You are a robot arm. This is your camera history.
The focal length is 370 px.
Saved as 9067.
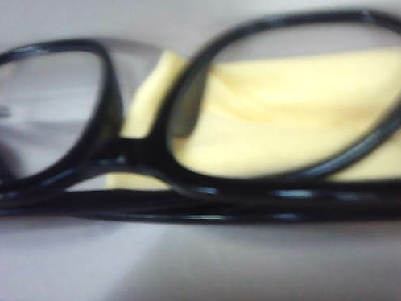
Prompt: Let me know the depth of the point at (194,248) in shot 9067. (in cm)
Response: 12.5

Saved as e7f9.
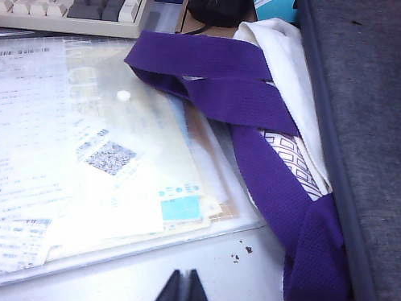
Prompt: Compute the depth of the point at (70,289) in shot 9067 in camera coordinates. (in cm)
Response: 14.8

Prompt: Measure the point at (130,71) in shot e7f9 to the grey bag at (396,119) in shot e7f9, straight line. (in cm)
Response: 25.4

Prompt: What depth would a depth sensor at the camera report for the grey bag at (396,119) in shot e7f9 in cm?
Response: 25.2

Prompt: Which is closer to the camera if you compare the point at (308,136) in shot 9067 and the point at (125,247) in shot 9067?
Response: point at (308,136) in shot 9067

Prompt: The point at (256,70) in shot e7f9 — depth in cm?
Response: 28.8

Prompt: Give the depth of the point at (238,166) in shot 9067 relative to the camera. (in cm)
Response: 11.7

